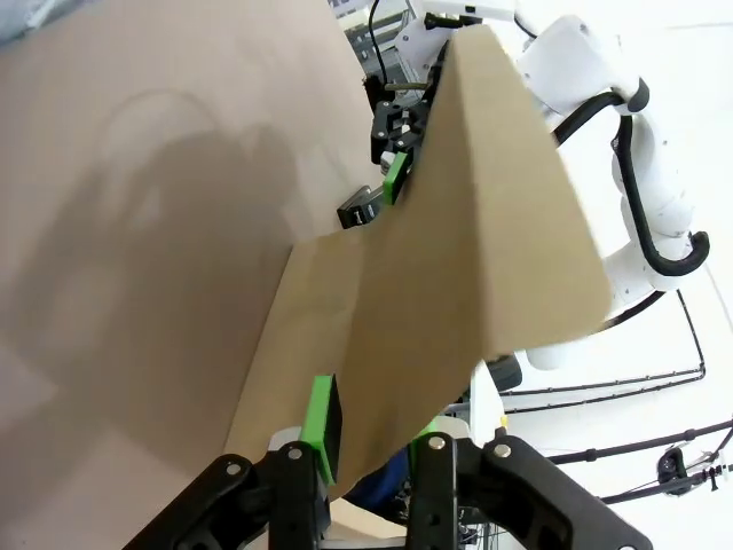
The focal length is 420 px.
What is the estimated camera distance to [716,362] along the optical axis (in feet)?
6.671

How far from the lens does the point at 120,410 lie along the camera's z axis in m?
0.190

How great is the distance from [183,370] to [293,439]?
0.154 meters

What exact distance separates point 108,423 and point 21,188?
0.130 metres

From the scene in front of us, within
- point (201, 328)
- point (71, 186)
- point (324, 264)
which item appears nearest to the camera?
point (71, 186)

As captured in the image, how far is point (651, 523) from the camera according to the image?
1.801 meters

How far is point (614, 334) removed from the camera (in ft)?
8.167

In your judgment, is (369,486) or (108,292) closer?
(108,292)

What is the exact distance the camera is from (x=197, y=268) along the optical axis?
267 mm

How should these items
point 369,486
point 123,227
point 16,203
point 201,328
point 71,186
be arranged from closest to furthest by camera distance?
point 16,203
point 71,186
point 123,227
point 201,328
point 369,486

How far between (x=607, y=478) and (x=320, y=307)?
274.7 cm

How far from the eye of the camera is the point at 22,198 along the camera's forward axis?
0.153 metres

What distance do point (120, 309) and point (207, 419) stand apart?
93 millimetres

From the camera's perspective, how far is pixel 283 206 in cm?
38.2

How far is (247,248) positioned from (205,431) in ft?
0.484

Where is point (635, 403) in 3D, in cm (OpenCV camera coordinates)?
(174.3, 79.8, 222.9)

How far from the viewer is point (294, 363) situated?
0.907ft

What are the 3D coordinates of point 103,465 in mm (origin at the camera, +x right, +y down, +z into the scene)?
(-136, 95, 169)

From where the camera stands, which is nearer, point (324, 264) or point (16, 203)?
point (16, 203)

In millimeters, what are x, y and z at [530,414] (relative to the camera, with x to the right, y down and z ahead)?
(1090, 885, 2526)

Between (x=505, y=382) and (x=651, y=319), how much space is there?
1.368 metres

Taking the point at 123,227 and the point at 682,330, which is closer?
the point at 123,227

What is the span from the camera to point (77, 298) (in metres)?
0.179
